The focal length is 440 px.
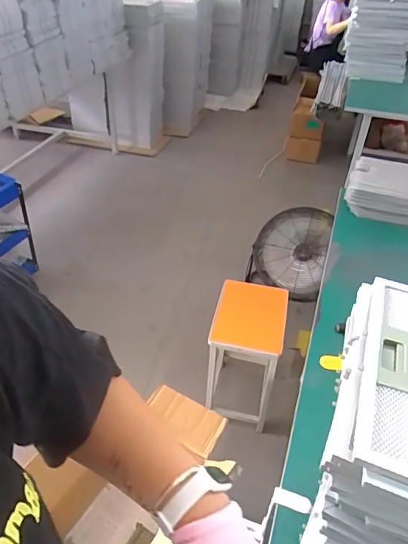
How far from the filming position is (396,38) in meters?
2.375

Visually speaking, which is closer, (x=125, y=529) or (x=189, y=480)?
(x=189, y=480)

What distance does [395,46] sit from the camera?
2392 millimetres

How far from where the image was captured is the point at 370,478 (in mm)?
357

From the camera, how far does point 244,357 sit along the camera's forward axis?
1858mm

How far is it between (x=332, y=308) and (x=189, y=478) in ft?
3.817

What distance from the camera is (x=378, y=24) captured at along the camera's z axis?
2.394 metres

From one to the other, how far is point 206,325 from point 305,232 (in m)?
0.682

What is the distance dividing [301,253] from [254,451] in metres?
0.914

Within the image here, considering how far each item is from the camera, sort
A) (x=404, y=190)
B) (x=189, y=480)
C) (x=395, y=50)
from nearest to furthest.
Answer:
(x=189, y=480)
(x=404, y=190)
(x=395, y=50)

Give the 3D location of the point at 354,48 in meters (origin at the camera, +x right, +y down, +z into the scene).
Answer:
(0.814, -1.213, 2.436)

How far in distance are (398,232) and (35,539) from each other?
140.6 cm

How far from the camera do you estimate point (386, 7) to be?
7.686 feet

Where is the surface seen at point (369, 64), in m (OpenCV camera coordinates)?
(0.910, -1.146, 2.487)

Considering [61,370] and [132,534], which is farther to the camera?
[132,534]

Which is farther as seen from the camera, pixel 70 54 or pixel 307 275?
pixel 70 54

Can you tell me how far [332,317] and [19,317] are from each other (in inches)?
51.14

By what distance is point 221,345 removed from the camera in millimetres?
1439

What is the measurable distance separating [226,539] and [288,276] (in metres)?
1.807

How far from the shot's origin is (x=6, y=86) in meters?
2.041

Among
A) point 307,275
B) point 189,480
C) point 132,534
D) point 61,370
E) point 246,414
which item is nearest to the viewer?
point 61,370

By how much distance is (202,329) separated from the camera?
6.684 feet

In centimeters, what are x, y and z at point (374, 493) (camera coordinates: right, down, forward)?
(16.1, 21.0, 43.2)
